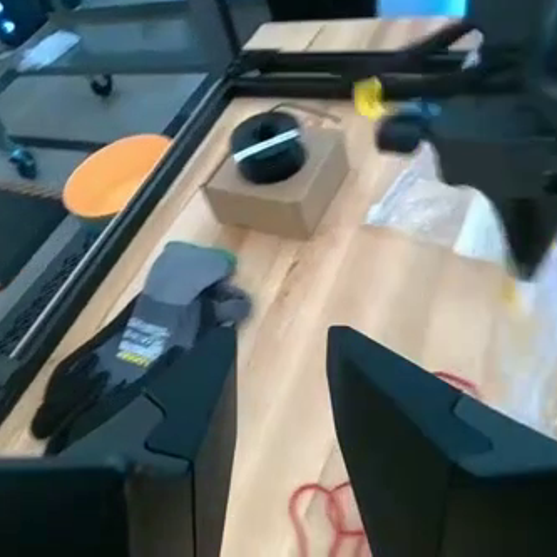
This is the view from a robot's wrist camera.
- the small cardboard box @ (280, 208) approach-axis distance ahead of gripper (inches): 15.1
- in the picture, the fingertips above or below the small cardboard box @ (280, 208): below
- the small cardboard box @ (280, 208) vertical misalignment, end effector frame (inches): 2.7 down
